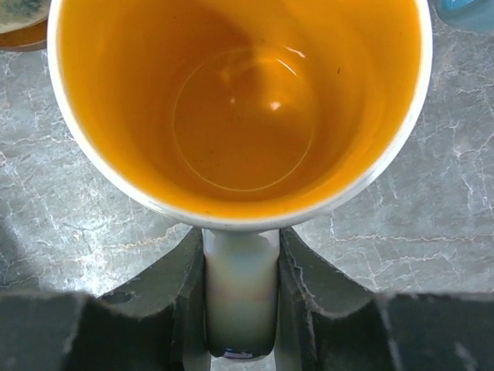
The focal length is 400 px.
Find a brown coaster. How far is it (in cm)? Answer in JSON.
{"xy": [27, 40], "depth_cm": 19.7}
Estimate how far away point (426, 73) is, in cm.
9.0
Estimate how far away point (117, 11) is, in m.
0.107
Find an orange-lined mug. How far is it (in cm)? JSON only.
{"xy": [241, 77], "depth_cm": 15.5}
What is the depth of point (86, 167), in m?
0.216
